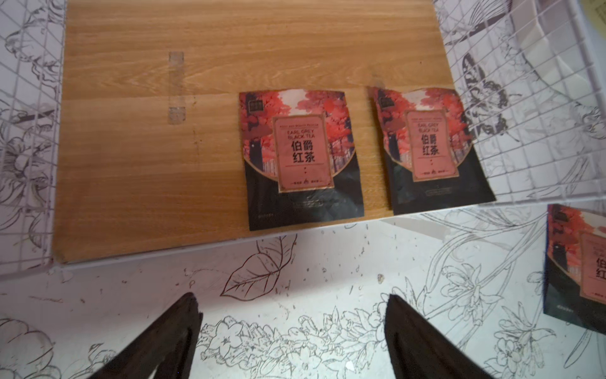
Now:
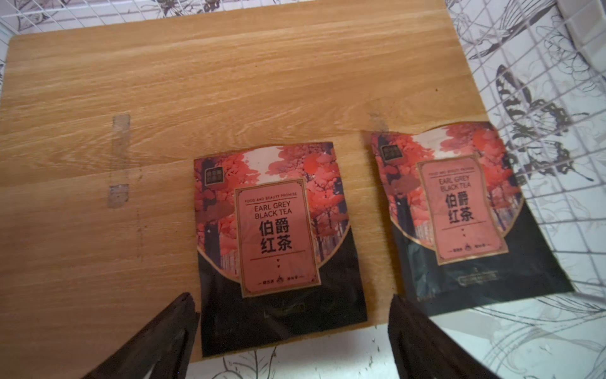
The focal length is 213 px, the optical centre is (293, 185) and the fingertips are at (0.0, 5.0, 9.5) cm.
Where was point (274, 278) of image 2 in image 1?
[301, 180]
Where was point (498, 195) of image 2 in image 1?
[456, 140]
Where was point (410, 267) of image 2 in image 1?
[394, 181]
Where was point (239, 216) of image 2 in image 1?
[276, 136]
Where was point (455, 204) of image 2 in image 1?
[427, 142]
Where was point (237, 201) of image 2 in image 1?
[274, 126]
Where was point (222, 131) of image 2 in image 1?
[259, 74]
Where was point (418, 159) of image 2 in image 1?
[405, 108]
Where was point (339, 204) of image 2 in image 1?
[348, 135]
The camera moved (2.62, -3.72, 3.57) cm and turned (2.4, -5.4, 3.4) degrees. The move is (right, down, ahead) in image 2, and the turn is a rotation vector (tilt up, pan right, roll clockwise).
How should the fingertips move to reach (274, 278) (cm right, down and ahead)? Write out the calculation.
Same point in image 1: (301, 180)
Lens distortion: small
Without the rotation = (301, 180) rotated by (-2.4, 5.4, -3.4) degrees = (321, 188)
Parallax in y = 188 - 278 = -90 px
Pixels from centre = 188 - 185 = 3 px
Depth = (focal length · move down - pixels from centre · move ahead) / parallax = (213 · (-3.72) - 3 · 3.57) / (-90) = (-792.36 - 10.71) / (-90) = -803.07 / (-90) = 8.9 cm
Right of the camera ≈ -0.8 cm
Down from the camera ≈ 3.7 cm
Offset = (right, down, depth) - fingertips = (-0.8, 3.7, 8.9) - (0.0, 5.0, 9.5) = (-0.8, -1.3, -0.6) cm
Is that point where the fingertips would close? maybe
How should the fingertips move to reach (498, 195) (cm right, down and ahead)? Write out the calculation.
Same point in image 1: (456, 140)
Lens distortion: small
Without the rotation = (456, 140) rotated by (-2.4, 5.4, -3.4) degrees = (486, 135)
Parallax in y = 135 - 195 = -60 px
Pixels from centre = 135 - 185 = -50 px
Depth = (focal length · move down - pixels from centre · move ahead) / parallax = (213 · (-3.72) - (-50) · 3.57) / (-60) = (-792.36 - (-178.5)) / (-60) = -613.86 / (-60) = 10.2 cm
Right of the camera = (x - centre x) · depth / focal length = (498 - 293) · 10.2 / 213 = 9.8 cm
Down from the camera = (y - centre y) · depth / focal length = (195 - 185) · 10.2 / 213 = 0.5 cm
Offset = (right, down, depth) - fingertips = (9.8, 0.5, 10.2) - (0.0, 5.0, 9.5) = (9.8, -4.5, 0.7) cm
Is that point where the fingertips would close? no
